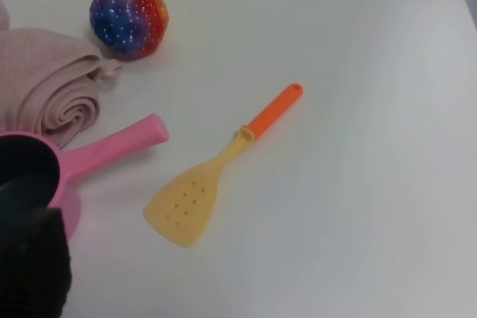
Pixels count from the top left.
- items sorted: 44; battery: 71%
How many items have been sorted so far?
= So far, 44 items have been sorted.
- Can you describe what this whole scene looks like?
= A yellow spatula with holes in its blade and an orange handle lies on a plain white surface. To its left are a pink pot-like object with a handle and a rolled pinkish cloth, with a colourful blue and red starry ball near the top. A dark shape, probably part of the gripper, fills the lower left corner.
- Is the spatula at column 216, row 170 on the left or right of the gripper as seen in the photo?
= left
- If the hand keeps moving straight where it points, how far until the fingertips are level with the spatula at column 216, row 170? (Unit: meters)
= 0.270
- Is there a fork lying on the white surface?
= No, no fork is visible.
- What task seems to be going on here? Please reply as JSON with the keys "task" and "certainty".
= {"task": "possibly picking up or sorting household items on a white surface", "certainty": "low"}
